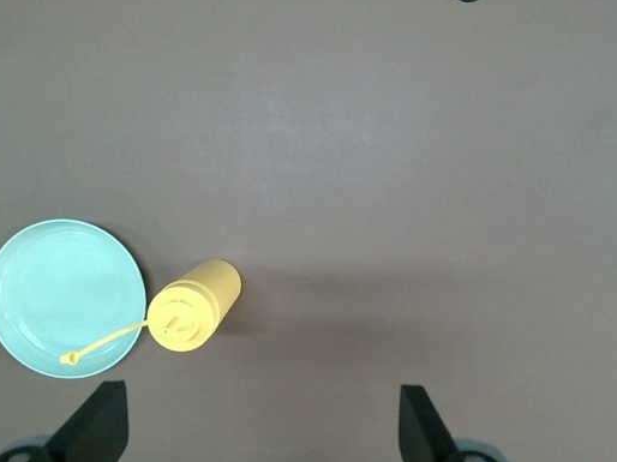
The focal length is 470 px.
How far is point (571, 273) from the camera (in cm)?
57.9
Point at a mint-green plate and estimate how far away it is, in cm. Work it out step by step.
Pixel: (64, 285)
Opposite edges: (66, 220), (66, 377)
Size in pixels = 377 - 220 = 157 px
Real size: about 19.6 cm
Depth = focal length * real size / size in pixels = 470 * 19.6 / 157 = 58.7 cm
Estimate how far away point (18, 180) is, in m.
0.580
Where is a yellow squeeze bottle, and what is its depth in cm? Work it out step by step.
Pixel: (184, 315)
Opposite edges: (173, 282), (216, 325)
Size in pixels = sqrt((216 - 173)^2 + (325 - 282)^2) = 61 px
Real size: about 5.6 cm
Depth = focal length * real size / size in pixels = 470 * 5.6 / 61 = 43.1 cm
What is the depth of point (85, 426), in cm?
12.1
